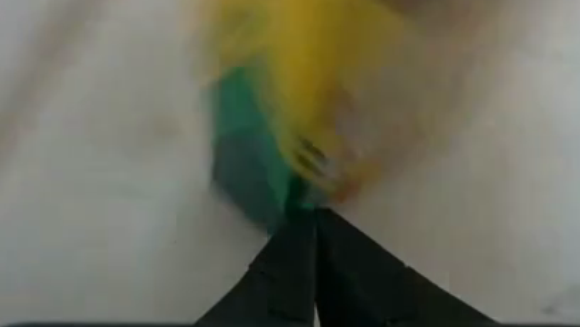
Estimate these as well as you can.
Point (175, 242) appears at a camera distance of 0.116 meters.
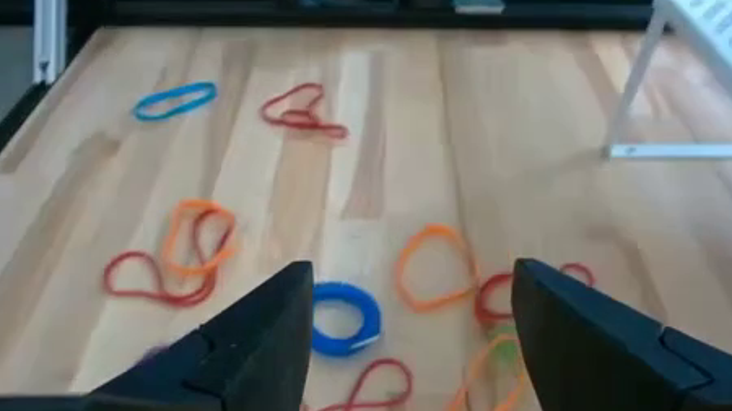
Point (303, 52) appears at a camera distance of 0.542 meters.
